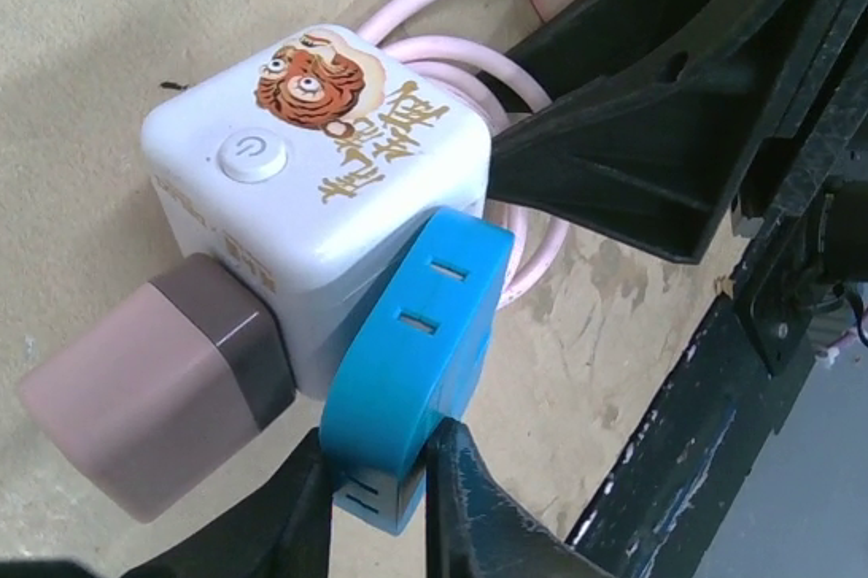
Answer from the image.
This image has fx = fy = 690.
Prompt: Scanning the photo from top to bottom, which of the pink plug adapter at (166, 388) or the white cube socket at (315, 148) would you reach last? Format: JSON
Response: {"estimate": "the pink plug adapter"}

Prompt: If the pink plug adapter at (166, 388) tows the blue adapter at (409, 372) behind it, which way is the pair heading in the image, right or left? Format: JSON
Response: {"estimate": "left"}

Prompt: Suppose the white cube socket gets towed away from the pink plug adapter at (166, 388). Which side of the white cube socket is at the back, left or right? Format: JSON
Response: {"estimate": "left"}

